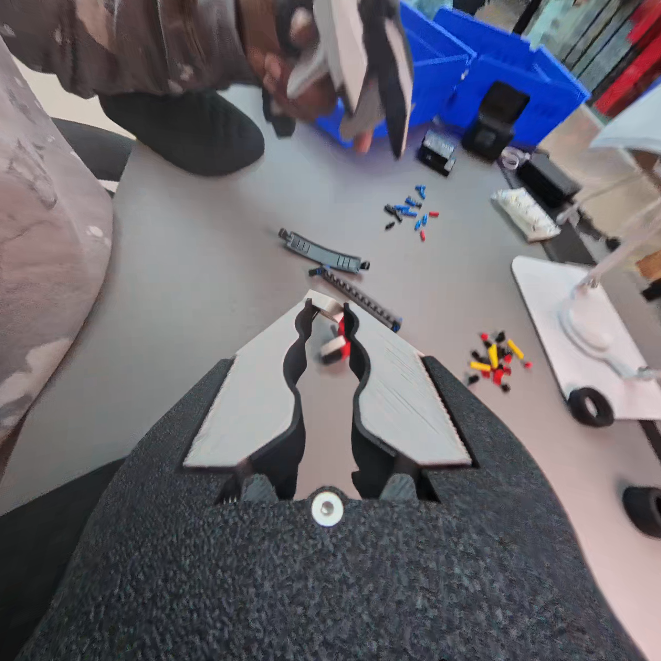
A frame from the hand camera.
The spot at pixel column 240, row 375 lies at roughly 8.7 cm from the camera.
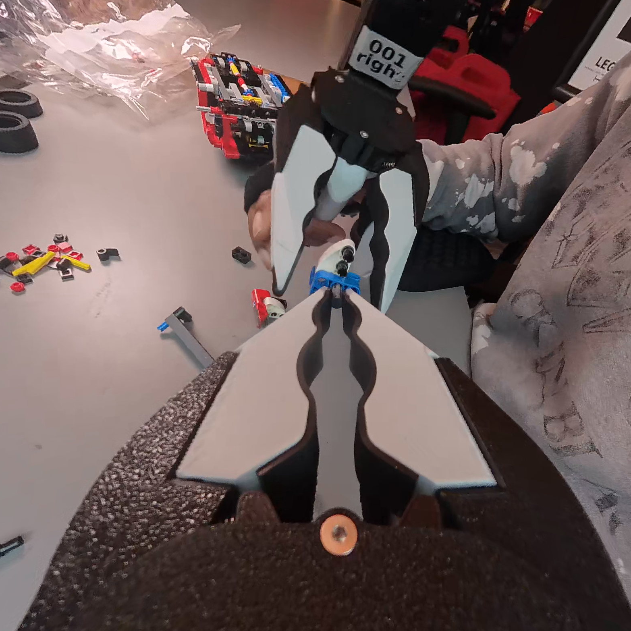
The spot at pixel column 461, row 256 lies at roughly 37.9 cm from the camera.
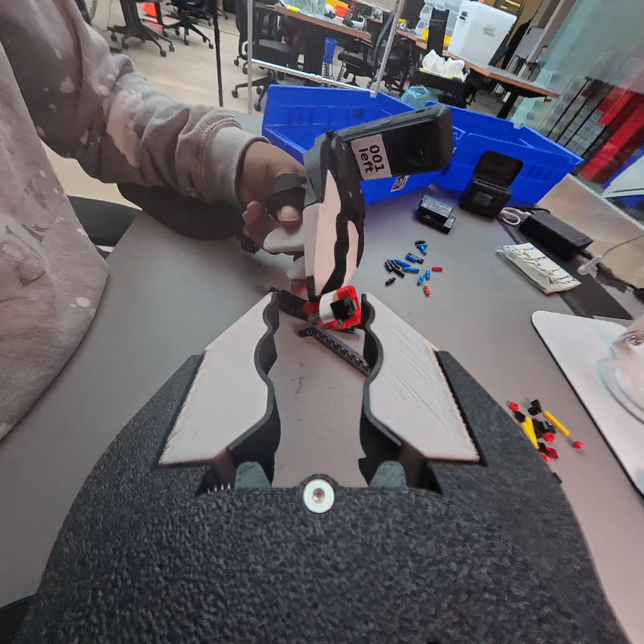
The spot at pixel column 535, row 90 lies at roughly 242.9 cm from the camera.
